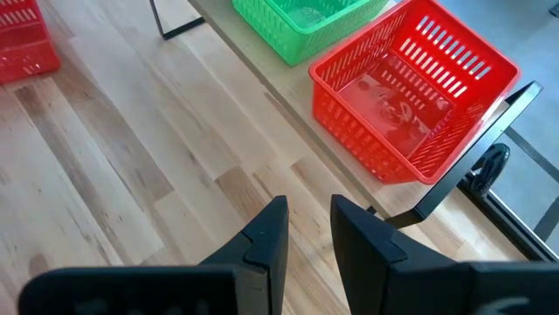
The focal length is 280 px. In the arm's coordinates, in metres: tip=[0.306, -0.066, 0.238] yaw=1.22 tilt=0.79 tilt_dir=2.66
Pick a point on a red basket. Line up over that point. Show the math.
Red basket: at (412, 81)
Where the gripper would land: (266, 259)
Error right in the picture: about 0.132 m
Error up in the picture: about 0.160 m
Picture right, in the arm's axes = (cos(yaw), sin(yaw)) = (cos(1.22), sin(1.22)) = (0.344, 0.939)
Picture up, in the arm's axes = (-sin(yaw), cos(yaw)) = (-0.939, 0.344)
Move = error right * picture right + error up * picture up = 0.132 * (0.344, 0.939) + 0.160 * (-0.939, 0.344) = (-0.105, 0.179) m
New position = tip + move = (0.306, -0.066) + (-0.105, 0.179) = (0.201, 0.113) m
Distance to move = sqrt((-0.105)^2 + 0.179^2) = 0.208 m
Lined up before the move (within 0.02 m)? 0.208 >= 0.02, so no
